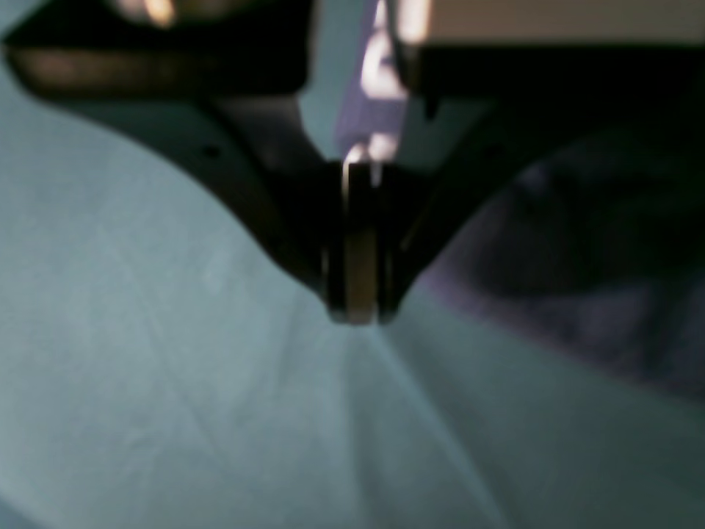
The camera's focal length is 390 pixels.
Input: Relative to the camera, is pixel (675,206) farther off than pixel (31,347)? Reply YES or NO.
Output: NO.
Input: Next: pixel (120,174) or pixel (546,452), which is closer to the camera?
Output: pixel (546,452)
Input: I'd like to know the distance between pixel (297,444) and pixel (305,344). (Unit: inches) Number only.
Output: 2.7
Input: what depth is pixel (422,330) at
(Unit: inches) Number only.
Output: 8.5
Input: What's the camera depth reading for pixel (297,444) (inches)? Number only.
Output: 10.0
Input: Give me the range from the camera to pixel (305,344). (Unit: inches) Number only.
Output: 9.3
